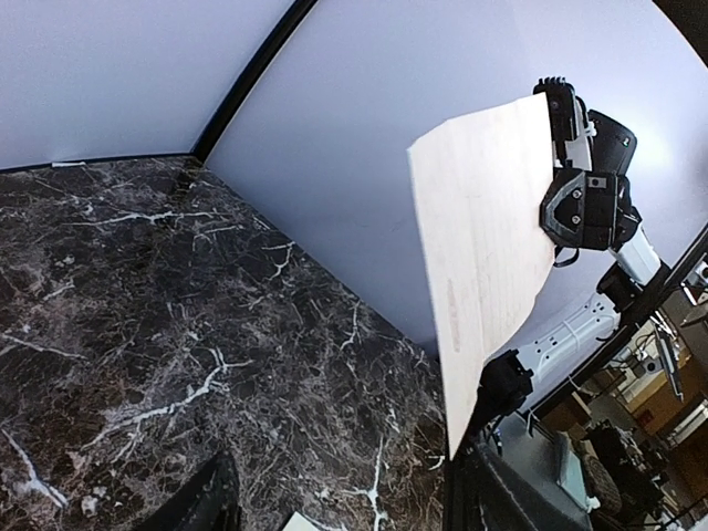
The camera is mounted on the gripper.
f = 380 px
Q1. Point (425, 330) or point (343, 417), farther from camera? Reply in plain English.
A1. Out of point (425, 330) and point (343, 417), the one further from the camera is point (425, 330).

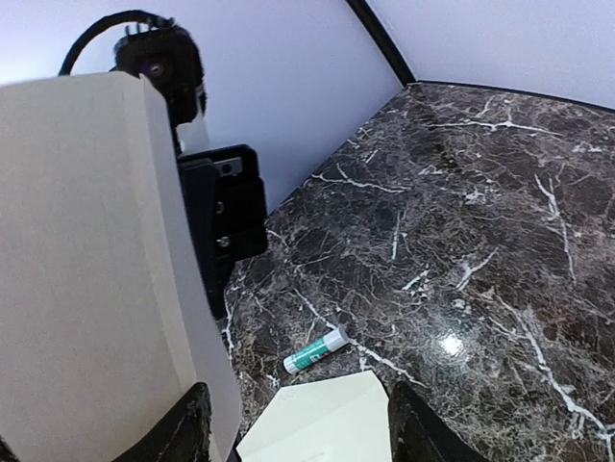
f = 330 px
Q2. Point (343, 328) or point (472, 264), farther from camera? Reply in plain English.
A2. Out of point (343, 328) and point (472, 264), the one further from the camera is point (343, 328).

